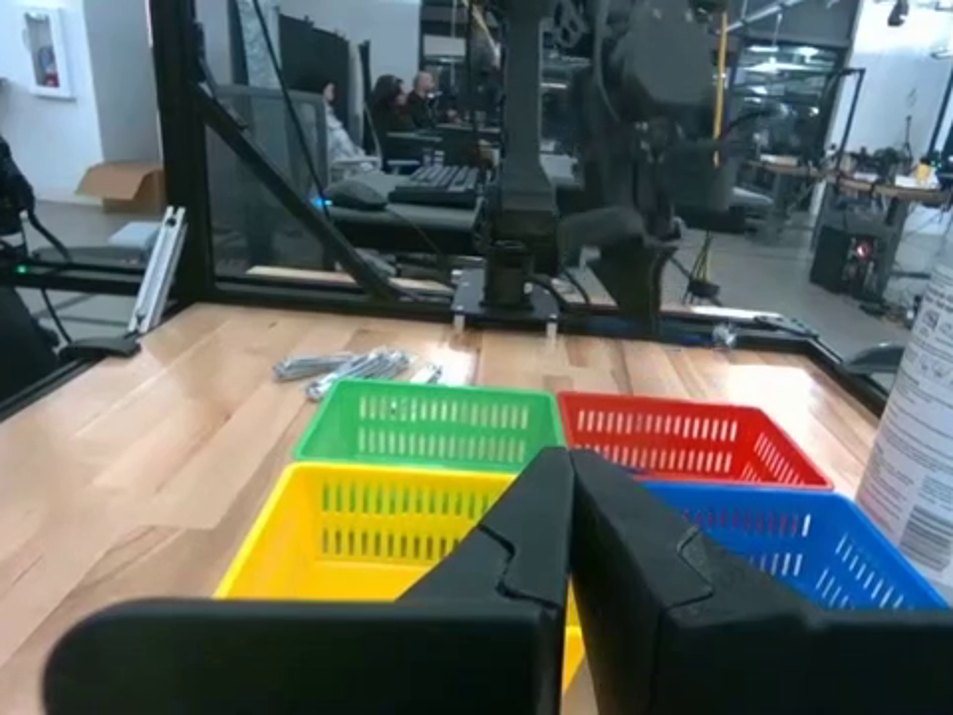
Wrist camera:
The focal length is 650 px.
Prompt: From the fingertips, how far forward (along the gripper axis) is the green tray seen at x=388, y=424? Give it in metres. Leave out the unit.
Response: 0.309

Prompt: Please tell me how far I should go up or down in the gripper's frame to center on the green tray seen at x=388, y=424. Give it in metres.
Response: 0.142 down

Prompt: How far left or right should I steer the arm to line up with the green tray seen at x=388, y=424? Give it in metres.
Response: 0.101 left

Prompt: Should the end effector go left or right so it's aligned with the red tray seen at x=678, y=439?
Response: right

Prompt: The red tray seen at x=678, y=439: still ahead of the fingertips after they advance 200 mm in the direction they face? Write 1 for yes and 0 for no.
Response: 1

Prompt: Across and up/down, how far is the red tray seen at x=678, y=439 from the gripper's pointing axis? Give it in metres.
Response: 0.105 right / 0.160 down

